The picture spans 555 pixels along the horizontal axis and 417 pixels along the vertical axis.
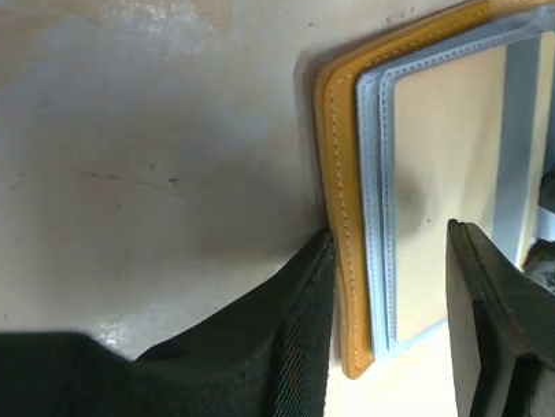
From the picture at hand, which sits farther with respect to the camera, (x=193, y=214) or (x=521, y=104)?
(x=521, y=104)

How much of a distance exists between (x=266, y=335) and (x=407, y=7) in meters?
0.084

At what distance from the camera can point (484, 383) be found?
0.291ft

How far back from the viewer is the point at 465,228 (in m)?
0.141

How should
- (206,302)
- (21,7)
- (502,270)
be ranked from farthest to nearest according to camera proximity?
(206,302), (502,270), (21,7)

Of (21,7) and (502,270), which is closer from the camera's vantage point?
(21,7)

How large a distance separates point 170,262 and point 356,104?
0.166 feet

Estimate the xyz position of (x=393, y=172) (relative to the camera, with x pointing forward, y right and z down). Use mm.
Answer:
(139, 28, -9)

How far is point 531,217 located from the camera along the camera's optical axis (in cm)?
17.9

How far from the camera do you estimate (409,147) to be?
138 millimetres

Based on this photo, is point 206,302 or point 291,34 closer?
point 291,34

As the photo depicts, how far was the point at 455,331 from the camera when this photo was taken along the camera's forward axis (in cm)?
12.3

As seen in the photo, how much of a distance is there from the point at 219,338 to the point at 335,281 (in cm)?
6.7

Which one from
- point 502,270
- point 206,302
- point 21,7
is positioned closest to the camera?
point 21,7

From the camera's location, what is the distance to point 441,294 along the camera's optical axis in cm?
17.7

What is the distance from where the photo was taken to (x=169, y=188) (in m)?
0.120

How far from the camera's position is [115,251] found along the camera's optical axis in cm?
12.0

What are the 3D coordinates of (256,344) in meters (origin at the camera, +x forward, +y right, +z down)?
(0.082, -0.002, 0.018)

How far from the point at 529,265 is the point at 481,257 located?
4.1 cm

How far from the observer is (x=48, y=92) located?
9.9cm

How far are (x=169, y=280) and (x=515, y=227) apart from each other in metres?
0.107

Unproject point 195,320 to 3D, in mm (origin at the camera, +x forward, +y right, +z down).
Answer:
(141, -17, 25)

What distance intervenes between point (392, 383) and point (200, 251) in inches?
4.39
